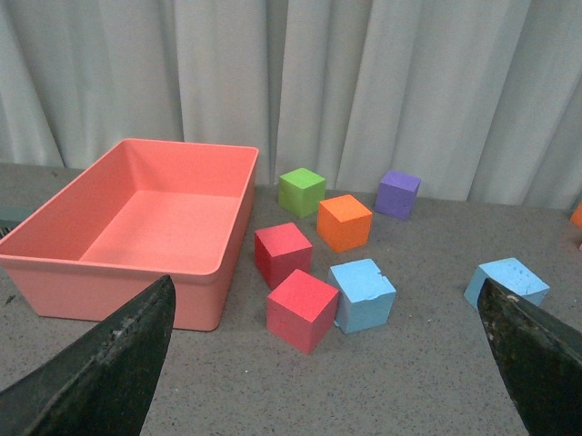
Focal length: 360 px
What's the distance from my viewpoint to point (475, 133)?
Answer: about 64.7 centimetres
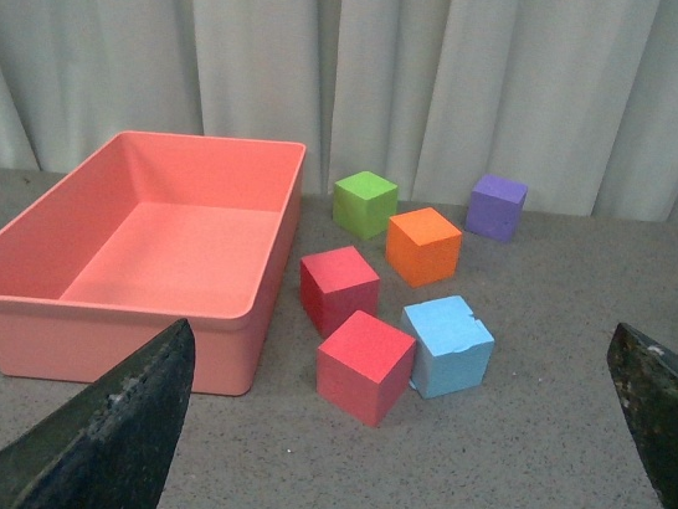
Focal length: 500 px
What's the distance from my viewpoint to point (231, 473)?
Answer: about 36.9 centimetres
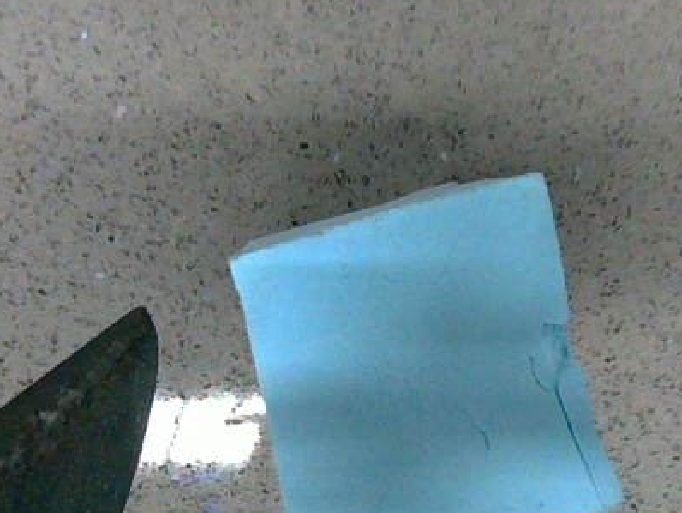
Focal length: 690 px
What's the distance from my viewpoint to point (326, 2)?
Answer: about 23.2 centimetres
